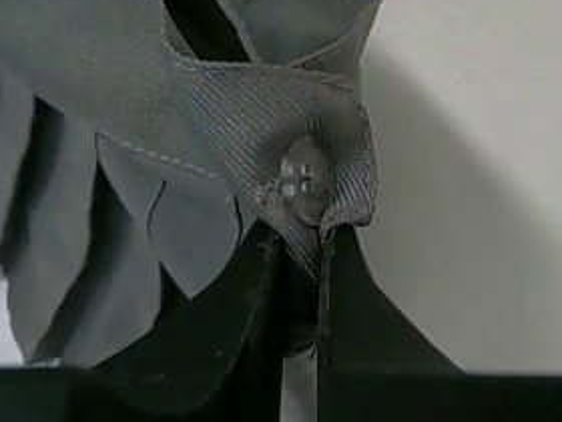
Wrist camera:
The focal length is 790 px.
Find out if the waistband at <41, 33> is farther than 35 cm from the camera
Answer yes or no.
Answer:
No.
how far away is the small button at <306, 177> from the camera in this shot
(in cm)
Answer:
Depth: 13.4 cm.
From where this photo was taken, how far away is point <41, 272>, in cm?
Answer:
It's roughly 49.2 cm from the lens.
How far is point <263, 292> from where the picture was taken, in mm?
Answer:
Somewhere near 104 mm.
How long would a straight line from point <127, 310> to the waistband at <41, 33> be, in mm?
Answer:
Best guess: 324 mm.
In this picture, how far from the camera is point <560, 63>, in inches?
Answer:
It's roughly 17.6 in from the lens.
